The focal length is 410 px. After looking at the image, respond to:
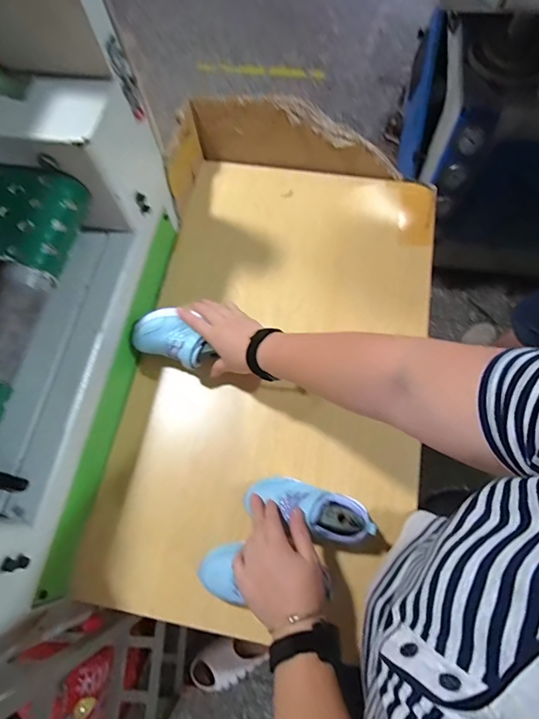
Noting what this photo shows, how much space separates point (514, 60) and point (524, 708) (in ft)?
3.987

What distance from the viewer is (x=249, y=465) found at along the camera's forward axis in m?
0.633

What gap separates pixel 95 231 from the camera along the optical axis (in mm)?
642

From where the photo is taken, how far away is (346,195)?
2.609 ft

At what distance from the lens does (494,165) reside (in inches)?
41.05

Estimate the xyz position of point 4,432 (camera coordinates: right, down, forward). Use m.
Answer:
(-0.342, 0.095, 0.528)

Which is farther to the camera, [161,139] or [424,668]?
[161,139]

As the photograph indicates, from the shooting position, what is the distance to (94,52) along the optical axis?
0.483 m

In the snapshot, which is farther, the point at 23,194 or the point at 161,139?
the point at 161,139

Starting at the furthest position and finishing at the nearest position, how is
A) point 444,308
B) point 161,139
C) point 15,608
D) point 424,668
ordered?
point 444,308
point 161,139
point 15,608
point 424,668

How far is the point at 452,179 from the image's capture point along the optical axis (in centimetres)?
111.2

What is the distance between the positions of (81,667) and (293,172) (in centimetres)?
91.0

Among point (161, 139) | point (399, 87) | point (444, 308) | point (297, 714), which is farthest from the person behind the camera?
point (399, 87)

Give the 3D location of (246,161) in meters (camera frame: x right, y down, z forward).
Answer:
(-0.047, -0.399, 0.824)

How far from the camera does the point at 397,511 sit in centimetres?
58.9

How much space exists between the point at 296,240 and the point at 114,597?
0.650 m

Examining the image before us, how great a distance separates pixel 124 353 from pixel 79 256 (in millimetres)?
166

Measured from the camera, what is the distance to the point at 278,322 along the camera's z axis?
715 mm

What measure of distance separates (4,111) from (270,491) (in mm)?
594

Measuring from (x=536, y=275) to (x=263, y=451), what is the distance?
1.288 meters

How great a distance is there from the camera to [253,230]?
0.788m

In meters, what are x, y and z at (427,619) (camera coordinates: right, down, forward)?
(0.101, 0.166, 0.262)
